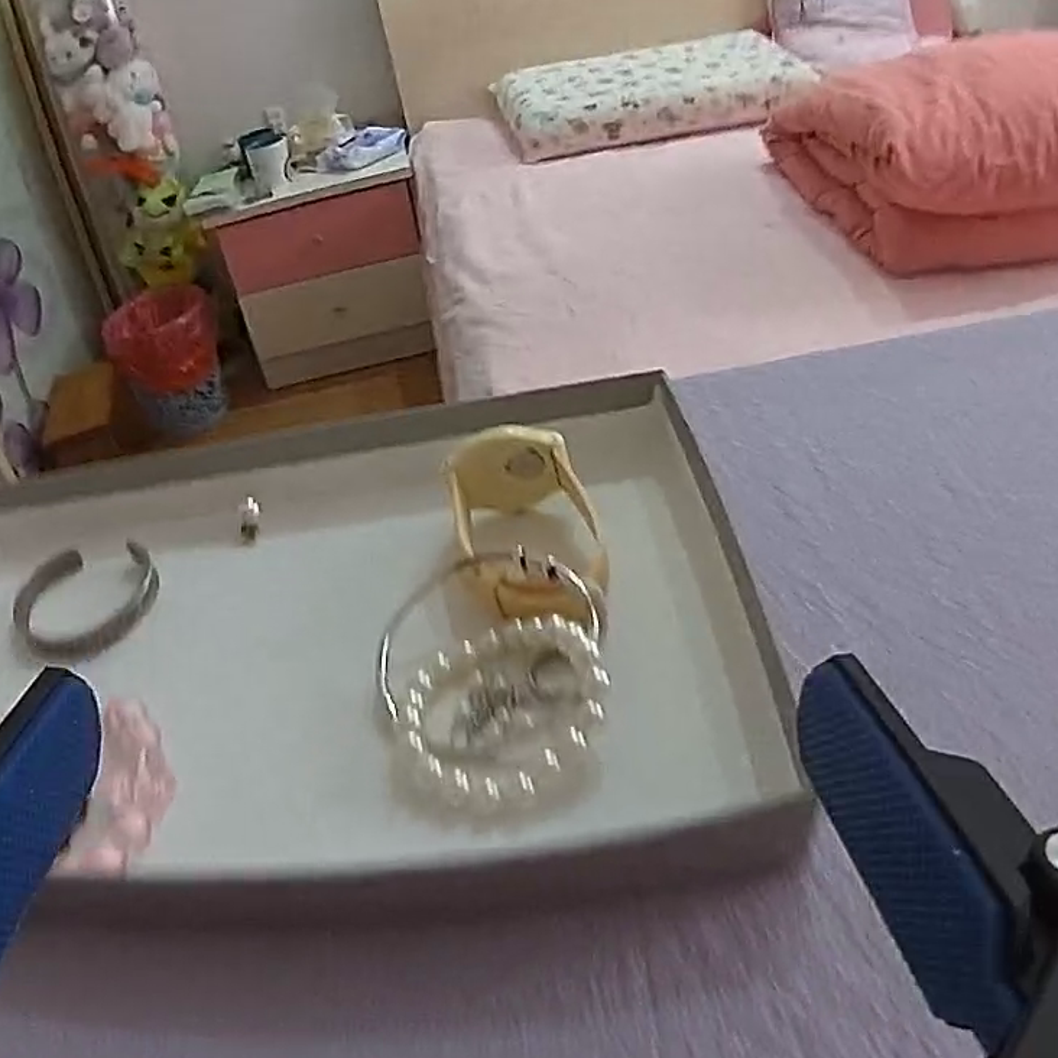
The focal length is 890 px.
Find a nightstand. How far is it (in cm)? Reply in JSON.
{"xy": [320, 262], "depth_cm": 195.1}
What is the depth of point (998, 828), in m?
0.067
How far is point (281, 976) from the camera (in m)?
0.201
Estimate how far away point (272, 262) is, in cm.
194.6
